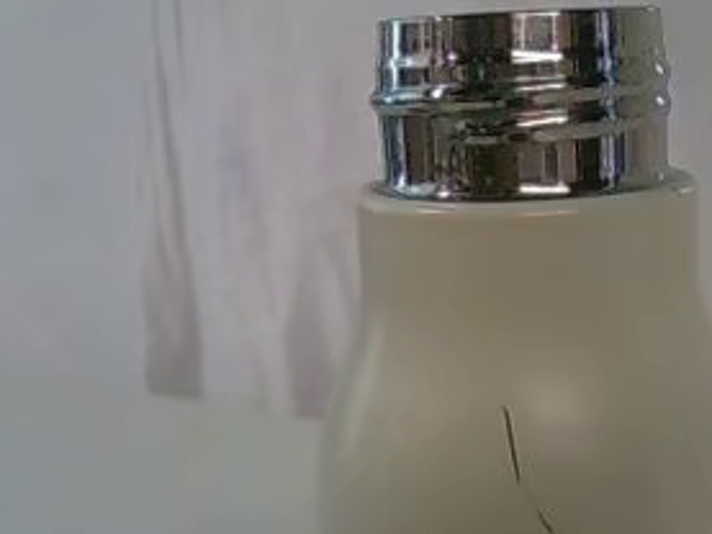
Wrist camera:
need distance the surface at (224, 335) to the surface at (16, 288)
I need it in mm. Somewhere around 208 millimeters.
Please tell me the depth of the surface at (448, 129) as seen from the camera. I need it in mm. 123 millimeters or so.
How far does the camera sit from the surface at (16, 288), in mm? Maybe 854 millimeters.
